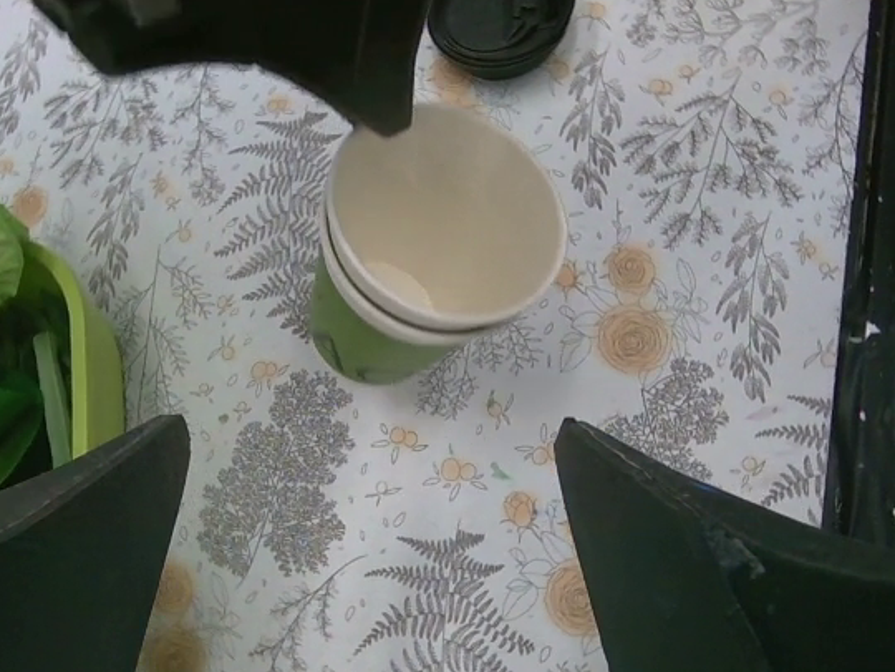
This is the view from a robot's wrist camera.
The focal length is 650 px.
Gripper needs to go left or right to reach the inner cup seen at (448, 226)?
right

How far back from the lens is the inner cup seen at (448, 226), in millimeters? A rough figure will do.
266mm

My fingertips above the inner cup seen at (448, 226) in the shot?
no

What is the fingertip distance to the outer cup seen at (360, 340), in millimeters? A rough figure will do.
116mm

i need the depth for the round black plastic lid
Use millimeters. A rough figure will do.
405mm

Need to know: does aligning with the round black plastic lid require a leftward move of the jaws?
no

